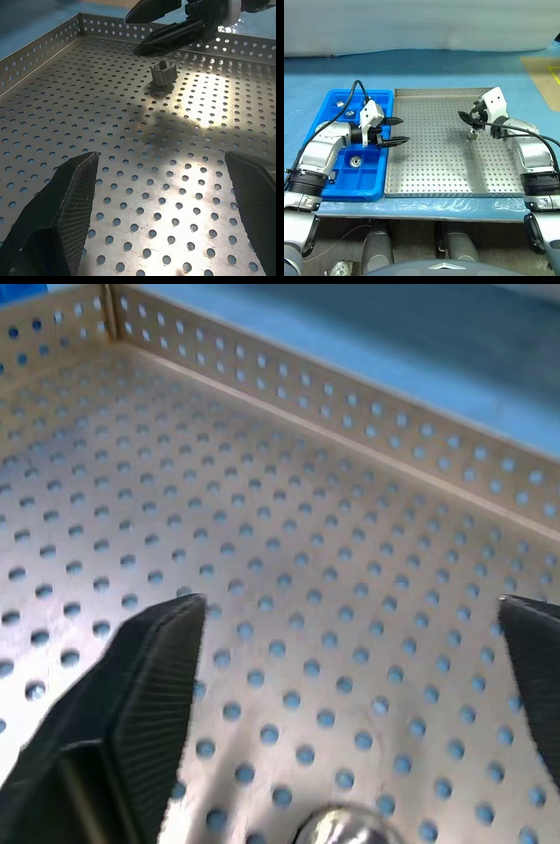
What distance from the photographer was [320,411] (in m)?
0.272

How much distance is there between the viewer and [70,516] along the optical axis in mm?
209

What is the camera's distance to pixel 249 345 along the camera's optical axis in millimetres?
269

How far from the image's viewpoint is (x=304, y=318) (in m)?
0.365

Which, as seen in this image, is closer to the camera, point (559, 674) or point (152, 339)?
point (559, 674)

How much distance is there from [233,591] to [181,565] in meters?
0.025

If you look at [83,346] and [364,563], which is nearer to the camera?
[364,563]

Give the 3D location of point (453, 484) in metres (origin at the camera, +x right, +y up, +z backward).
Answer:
(0.098, 0.045, -0.256)

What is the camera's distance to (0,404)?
258 mm

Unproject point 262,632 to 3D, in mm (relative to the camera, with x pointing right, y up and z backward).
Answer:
(-7, -27, -183)

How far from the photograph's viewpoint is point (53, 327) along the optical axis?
0.901 feet

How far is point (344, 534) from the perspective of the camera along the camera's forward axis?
0.222m

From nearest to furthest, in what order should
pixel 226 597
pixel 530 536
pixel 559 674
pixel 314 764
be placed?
pixel 559 674 < pixel 314 764 < pixel 226 597 < pixel 530 536

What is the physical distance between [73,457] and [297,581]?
132 mm

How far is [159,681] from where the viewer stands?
2.91 inches

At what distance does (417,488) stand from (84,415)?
7.42 inches

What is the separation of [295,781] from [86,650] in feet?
0.289

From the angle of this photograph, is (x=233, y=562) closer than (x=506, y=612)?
No

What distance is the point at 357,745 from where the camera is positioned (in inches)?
6.27

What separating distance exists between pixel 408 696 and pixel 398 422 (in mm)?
153

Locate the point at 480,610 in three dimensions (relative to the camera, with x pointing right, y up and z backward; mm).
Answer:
(90, -21, -203)

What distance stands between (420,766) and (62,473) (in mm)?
204

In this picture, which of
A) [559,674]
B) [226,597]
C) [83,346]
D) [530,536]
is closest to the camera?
[559,674]
